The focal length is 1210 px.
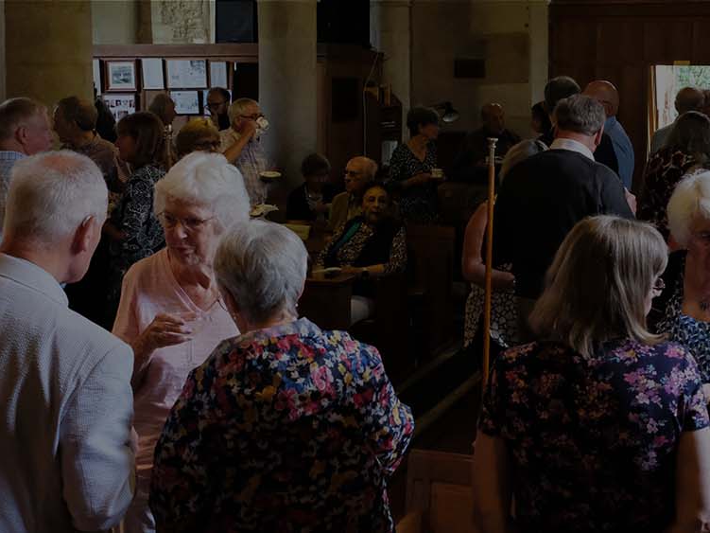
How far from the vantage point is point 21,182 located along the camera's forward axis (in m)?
2.38

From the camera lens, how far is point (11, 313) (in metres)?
2.28

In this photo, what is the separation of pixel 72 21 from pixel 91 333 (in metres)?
6.60

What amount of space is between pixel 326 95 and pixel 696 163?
7.55 metres

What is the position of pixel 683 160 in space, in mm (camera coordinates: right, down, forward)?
(1243, -403, 4511)

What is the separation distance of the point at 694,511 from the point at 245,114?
5333 mm

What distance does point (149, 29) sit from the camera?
16.7 m

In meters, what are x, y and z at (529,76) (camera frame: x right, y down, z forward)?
(1.95, -2.12, 13.44)

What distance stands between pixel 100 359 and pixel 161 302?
2.59ft

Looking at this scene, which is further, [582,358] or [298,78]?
[298,78]

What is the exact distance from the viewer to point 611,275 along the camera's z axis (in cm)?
223

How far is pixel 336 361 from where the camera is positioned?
231cm

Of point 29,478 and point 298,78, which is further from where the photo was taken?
point 298,78

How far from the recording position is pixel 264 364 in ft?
7.44

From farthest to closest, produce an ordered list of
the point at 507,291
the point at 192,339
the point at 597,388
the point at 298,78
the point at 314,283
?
1. the point at 298,78
2. the point at 314,283
3. the point at 507,291
4. the point at 192,339
5. the point at 597,388

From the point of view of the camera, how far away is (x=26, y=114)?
15.6 ft

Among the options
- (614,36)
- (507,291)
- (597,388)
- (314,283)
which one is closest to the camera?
(597,388)

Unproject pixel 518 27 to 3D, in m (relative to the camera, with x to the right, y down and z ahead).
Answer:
(1.82, -2.66, 13.46)

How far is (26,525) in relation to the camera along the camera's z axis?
2.35m

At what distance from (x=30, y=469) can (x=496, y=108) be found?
23.0ft

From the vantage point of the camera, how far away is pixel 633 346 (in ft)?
7.27

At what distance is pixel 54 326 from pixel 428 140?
640cm

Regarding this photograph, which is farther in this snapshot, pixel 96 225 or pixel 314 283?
pixel 314 283
